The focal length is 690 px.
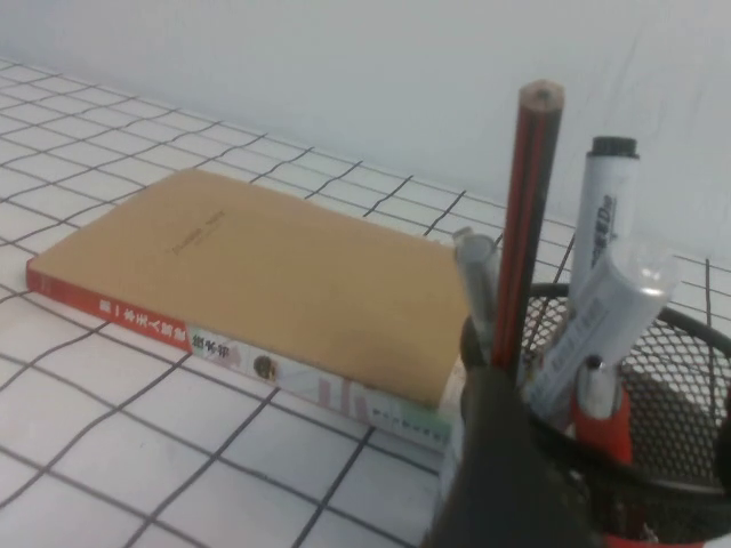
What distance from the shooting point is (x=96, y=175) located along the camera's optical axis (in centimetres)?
51.1

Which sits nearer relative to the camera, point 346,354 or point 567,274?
point 346,354

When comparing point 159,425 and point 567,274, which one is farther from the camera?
point 567,274

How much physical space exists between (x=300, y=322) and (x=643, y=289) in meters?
0.220

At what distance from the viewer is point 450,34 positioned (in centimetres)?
54.9

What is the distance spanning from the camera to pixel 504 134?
1.844ft

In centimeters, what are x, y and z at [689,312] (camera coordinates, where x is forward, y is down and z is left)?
(44.7, 2.0, -21.4)

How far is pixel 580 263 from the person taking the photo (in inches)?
8.41

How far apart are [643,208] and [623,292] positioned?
17.67 inches

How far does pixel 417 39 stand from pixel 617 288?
476mm

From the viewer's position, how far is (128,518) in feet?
0.799

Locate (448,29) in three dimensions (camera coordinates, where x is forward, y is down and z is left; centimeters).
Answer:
(54.8, -20.0, -7.2)

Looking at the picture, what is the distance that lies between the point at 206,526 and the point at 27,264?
18.5cm

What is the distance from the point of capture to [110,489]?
254mm

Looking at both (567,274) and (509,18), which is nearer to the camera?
(567,274)

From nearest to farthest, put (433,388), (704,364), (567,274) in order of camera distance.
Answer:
(704,364) < (433,388) < (567,274)

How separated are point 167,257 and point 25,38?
0.509m

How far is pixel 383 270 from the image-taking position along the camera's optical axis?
1.248ft

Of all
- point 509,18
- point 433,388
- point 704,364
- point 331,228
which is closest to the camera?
point 704,364

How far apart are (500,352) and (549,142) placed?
60 millimetres

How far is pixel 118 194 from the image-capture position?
1.593 feet

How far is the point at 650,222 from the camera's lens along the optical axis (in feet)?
1.772

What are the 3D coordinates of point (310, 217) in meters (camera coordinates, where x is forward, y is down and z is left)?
(0.420, -0.039, 0.028)
